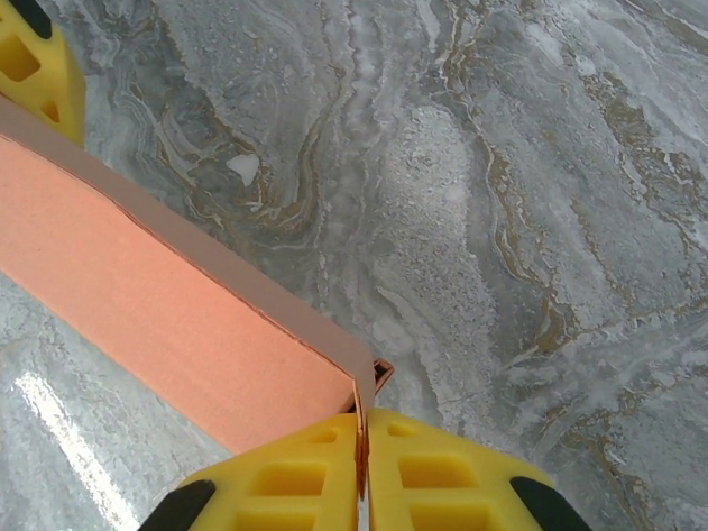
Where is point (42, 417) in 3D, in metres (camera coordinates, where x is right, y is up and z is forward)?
(-0.157, -0.076, 0.220)

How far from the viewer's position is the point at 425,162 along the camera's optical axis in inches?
10.51

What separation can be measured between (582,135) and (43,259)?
0.944ft

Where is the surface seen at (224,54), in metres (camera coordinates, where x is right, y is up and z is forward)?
(-0.087, 0.142, 0.294)

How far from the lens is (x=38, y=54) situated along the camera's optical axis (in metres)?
0.136

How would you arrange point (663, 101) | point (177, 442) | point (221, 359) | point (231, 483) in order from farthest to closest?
point (663, 101)
point (177, 442)
point (221, 359)
point (231, 483)

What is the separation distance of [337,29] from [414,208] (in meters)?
0.145

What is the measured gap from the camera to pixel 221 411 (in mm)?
109

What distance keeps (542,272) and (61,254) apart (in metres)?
0.224

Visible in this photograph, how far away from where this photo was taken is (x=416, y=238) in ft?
0.823

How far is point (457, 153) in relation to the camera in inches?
10.60

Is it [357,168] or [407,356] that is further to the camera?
[357,168]

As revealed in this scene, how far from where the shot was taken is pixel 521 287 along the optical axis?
0.791 ft

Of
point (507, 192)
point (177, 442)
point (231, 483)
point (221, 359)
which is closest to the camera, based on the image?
point (231, 483)

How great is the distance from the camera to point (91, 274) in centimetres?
11.5

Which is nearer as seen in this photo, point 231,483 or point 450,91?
point 231,483

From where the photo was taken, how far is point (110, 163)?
267mm

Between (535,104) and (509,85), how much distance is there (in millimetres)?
21

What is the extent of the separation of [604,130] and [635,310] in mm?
116

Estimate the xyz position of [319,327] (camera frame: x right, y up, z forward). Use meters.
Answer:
(-0.008, -0.015, 0.107)

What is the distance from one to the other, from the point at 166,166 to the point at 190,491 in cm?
24.1

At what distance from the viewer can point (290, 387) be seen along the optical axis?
0.335 feet

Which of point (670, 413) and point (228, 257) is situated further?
point (670, 413)
